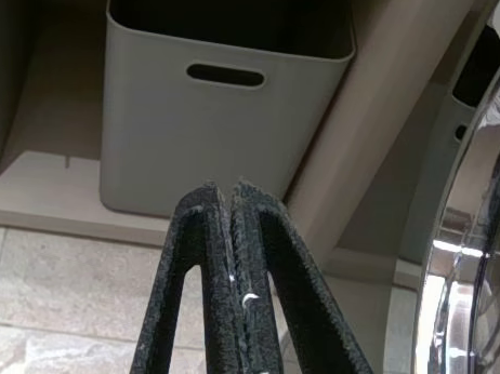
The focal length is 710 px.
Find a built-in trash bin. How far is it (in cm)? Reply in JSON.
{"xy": [183, 101], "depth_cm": 75.9}
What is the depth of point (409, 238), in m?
0.516
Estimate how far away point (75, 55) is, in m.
1.112
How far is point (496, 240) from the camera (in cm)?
44.1
